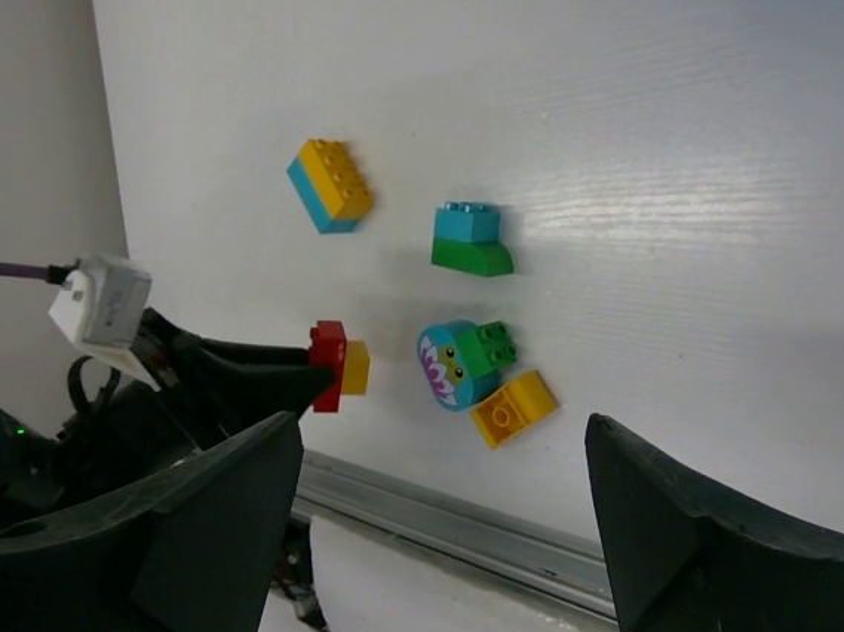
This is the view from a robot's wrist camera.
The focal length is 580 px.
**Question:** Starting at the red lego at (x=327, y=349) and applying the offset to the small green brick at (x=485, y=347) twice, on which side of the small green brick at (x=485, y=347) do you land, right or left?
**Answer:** right

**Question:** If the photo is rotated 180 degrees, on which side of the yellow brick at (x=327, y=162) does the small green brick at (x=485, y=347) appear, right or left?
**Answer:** left

